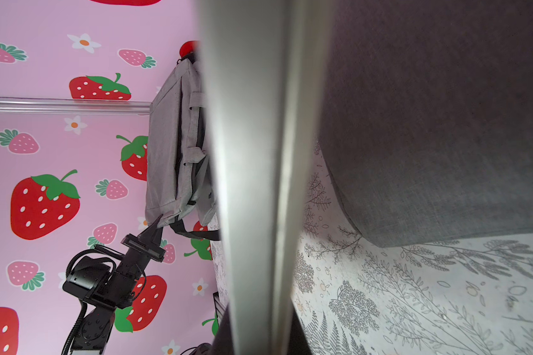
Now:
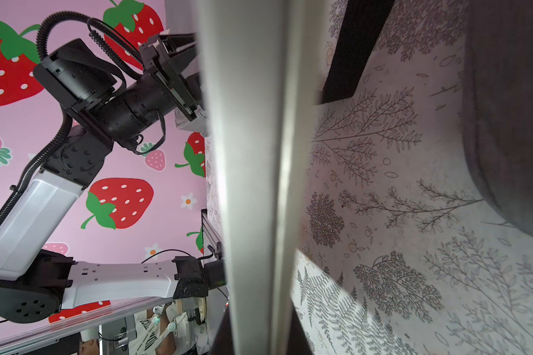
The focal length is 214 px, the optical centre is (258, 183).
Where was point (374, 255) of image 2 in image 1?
[335, 288]
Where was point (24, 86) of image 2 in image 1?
[60, 216]
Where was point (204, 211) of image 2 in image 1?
[215, 294]
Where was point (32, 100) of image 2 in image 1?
[65, 226]
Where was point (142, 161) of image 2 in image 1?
hidden
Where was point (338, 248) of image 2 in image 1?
[315, 291]
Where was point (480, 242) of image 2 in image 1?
[376, 258]
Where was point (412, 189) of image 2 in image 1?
[337, 233]
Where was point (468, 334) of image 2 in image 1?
[397, 327]
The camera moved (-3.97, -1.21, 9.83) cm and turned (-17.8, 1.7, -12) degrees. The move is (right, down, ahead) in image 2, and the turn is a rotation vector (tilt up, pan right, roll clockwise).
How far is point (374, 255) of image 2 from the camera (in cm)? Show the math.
In image 1: (335, 288)
Lens distortion: small, but non-square pixels can throw off triangulation
Depth ≈ 20.4 cm
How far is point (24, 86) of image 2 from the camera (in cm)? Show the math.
In image 1: (60, 216)
Lens distortion: small, but non-square pixels can throw off triangulation
Depth ≈ 54.7 cm
